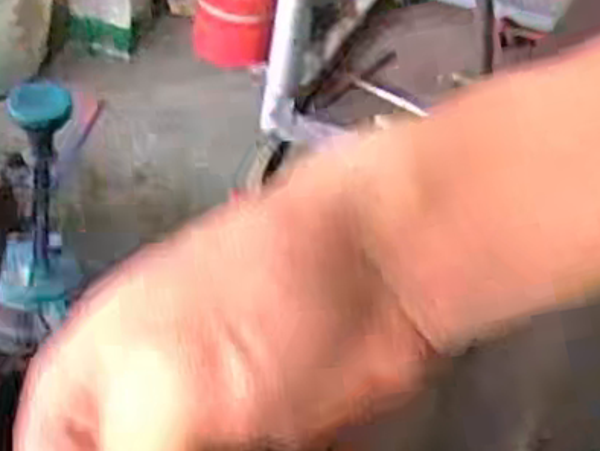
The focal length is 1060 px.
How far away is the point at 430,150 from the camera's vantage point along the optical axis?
252 millimetres

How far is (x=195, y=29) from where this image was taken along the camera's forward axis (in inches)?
64.34

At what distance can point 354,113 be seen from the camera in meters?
1.415

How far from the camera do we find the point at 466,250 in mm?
250

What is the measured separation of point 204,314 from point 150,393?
0.058ft

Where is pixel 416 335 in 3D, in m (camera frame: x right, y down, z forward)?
(0.026, 0.025, 0.246)

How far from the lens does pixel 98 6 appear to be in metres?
1.531

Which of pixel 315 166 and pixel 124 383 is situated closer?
pixel 124 383

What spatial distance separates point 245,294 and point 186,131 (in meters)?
1.281

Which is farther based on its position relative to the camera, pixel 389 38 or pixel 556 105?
pixel 389 38

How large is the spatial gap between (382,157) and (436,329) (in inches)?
1.64

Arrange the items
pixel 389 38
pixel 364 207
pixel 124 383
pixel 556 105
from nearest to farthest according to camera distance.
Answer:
pixel 124 383
pixel 364 207
pixel 556 105
pixel 389 38

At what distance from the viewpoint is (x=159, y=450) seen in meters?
0.198

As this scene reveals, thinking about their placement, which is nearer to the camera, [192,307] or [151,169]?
[192,307]

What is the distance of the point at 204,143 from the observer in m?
1.465

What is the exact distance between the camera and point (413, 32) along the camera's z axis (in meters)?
1.614

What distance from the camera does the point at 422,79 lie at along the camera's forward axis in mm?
1482

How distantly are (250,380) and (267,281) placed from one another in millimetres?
20

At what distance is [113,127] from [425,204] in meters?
1.202

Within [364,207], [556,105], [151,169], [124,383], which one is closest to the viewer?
[124,383]

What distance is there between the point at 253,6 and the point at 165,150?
1.102ft

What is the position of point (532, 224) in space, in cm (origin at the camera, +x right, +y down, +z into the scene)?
(5.5, 0.0, 25.9)

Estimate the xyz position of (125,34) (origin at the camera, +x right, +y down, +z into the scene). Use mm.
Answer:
(-267, -292, 1601)
